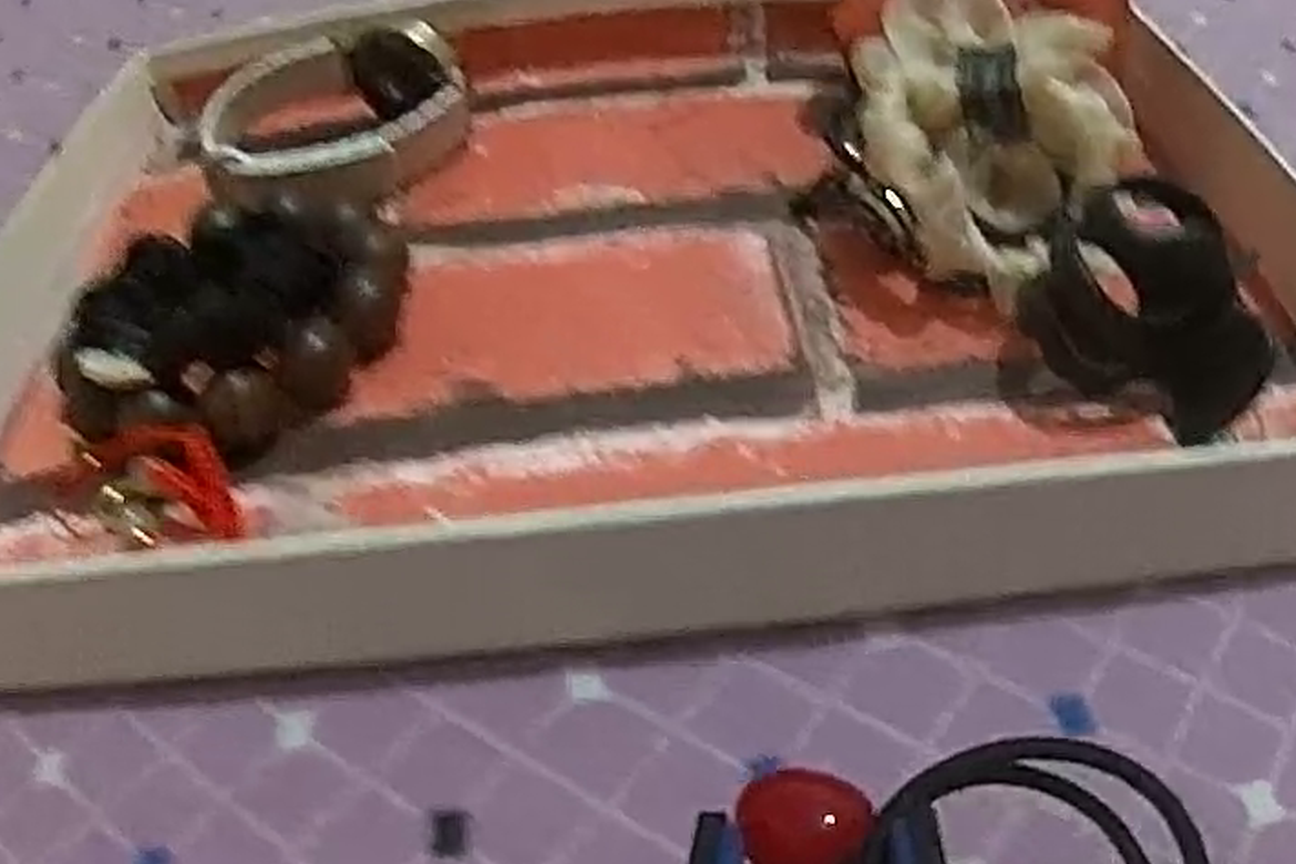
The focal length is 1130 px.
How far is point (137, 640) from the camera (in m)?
0.176
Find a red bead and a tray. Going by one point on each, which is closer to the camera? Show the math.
Red bead: at (801, 819), depth ~ 12.5 cm
Tray: at (770, 514), depth ~ 17.7 cm
Comparison: 12.5 < 17.7
Closer to the camera: red bead
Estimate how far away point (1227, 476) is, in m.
0.188
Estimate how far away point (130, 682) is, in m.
0.185
